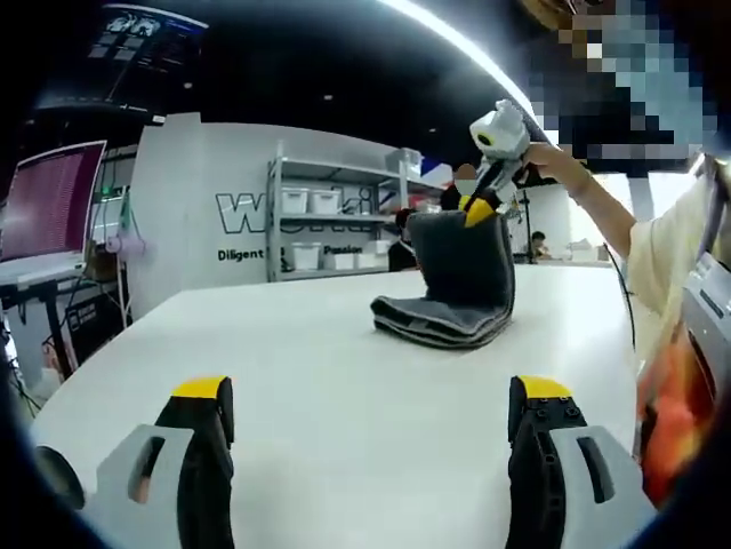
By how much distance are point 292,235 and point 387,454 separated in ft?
9.352

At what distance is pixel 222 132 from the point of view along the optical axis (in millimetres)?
2129

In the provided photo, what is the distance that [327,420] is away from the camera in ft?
0.496

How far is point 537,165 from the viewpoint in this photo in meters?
0.285

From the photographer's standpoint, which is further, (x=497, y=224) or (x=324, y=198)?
(x=324, y=198)

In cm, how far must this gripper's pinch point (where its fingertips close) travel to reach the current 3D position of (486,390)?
12.3

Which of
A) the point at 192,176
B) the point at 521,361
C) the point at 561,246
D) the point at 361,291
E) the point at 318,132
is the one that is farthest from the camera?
the point at 561,246

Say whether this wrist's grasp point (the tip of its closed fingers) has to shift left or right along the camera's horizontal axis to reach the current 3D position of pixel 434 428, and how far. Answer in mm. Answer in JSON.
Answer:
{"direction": "right", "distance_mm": 47}

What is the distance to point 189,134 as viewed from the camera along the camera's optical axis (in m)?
1.865

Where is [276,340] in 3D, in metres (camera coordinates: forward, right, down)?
(0.321, -0.132, 0.094)

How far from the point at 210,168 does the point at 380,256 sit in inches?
89.37

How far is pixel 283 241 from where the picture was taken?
2.701 meters

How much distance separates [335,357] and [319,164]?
237.9 centimetres

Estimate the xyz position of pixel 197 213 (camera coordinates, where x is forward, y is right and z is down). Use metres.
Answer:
(2.098, -1.879, -0.667)

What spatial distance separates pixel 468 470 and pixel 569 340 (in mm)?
256

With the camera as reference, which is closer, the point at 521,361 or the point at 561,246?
the point at 521,361

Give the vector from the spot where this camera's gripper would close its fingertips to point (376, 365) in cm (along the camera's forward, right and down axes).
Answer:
(11.9, 1.0, 4.5)

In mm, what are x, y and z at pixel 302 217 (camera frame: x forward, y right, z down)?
(2170, -629, -529)

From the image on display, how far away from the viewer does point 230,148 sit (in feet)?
7.303

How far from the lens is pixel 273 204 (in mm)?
2460

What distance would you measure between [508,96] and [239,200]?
3.592m

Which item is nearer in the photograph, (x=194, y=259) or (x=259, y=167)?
(x=194, y=259)

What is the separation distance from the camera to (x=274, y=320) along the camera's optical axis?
42.4 cm

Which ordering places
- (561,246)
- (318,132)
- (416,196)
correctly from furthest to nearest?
1. (561,246)
2. (416,196)
3. (318,132)

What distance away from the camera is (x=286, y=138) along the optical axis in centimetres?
260.2

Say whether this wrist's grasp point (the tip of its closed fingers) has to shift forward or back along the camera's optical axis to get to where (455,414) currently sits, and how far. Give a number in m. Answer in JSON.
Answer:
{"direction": "forward", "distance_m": 0.024}

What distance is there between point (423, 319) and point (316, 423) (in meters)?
0.192
